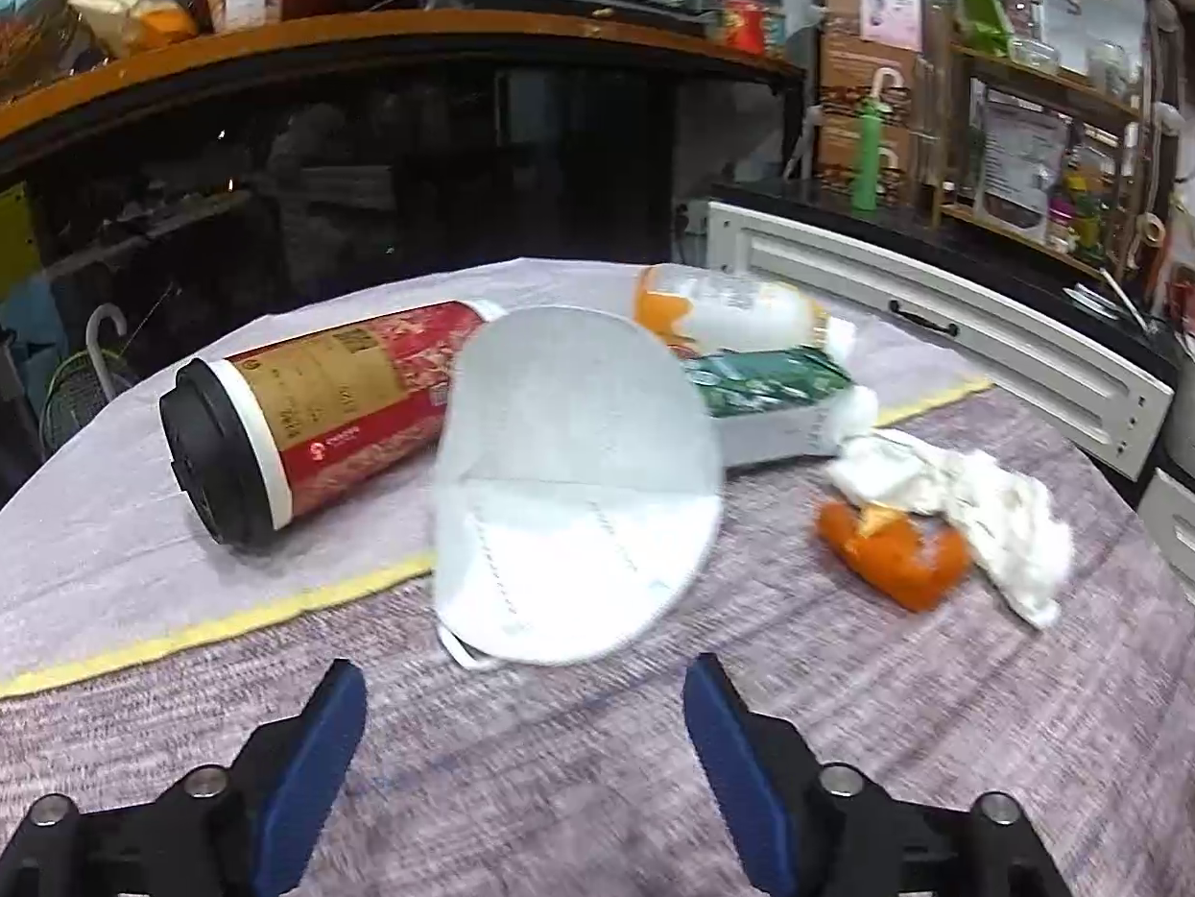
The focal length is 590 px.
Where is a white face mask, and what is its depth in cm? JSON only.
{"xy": [580, 460], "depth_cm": 25.1}
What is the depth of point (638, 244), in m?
1.410
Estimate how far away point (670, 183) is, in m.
1.282
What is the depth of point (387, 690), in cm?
19.6
